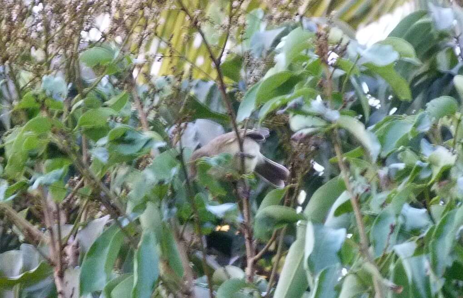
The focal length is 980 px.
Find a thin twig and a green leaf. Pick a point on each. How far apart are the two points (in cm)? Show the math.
Thin twig: at (266, 246), depth ~ 100.5 cm
Green leaf: at (100, 260), depth ~ 90.3 cm
Difference across the image ~ 15.7 cm
Depth difference = 100.5 - 90.3 = 10.2 cm
Straight-line distance = sqrt(difference across the image**2 + depth difference**2) = sqrt(15.7**2 + 10.2**2) = 18.7 cm
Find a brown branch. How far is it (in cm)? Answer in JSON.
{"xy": [138, 104], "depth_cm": 103.4}
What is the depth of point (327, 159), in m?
1.160
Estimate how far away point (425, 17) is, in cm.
115.2
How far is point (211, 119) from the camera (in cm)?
121.1
